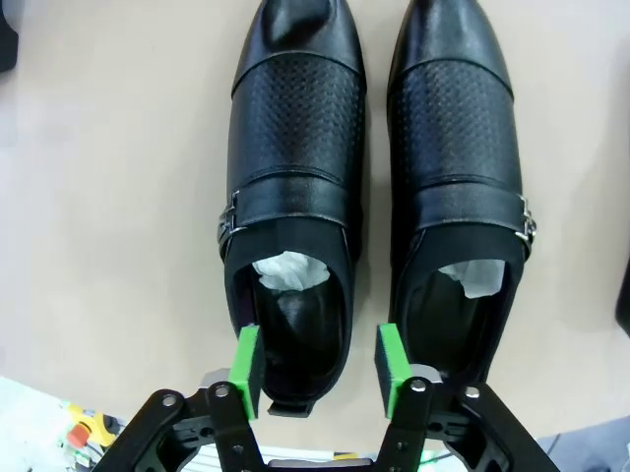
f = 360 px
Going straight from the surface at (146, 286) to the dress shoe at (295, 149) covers 19.6 centimeters.
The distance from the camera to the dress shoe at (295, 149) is 17.7 centimeters.
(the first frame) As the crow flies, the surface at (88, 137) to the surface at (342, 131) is 21.9 centimeters.
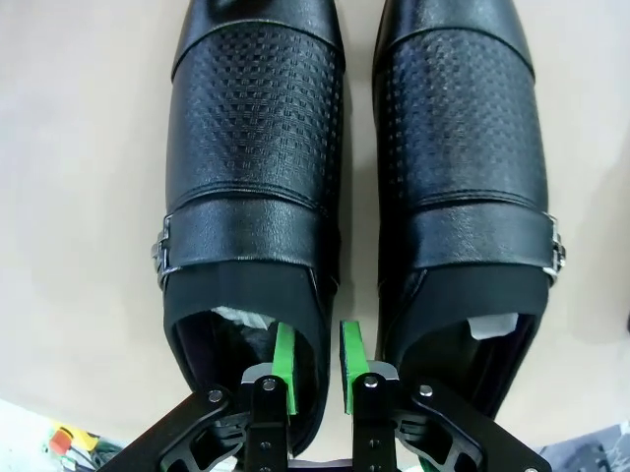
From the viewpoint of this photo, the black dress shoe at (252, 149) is 12.5 centimeters away.
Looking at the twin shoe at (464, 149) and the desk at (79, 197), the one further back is the desk.
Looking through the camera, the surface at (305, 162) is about 13.2 centimeters away.
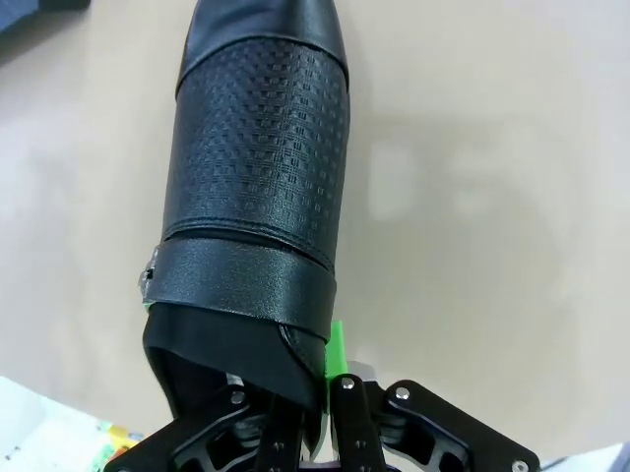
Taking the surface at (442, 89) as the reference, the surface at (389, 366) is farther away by 4.5 centimeters.
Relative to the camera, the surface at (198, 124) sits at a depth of 11.1 centimeters.
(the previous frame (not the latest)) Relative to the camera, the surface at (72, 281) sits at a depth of 23.1 centimeters.
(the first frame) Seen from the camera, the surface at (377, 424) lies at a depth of 31.0 centimeters.
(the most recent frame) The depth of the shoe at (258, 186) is 10.3 centimeters.
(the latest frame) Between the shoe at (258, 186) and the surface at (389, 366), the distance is 18.3 centimeters.
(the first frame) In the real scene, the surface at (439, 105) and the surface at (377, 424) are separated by 28.3 centimeters, point to point.
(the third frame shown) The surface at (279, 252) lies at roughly 10.0 centimeters from the camera.
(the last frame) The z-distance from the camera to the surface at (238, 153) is 10.5 centimeters.
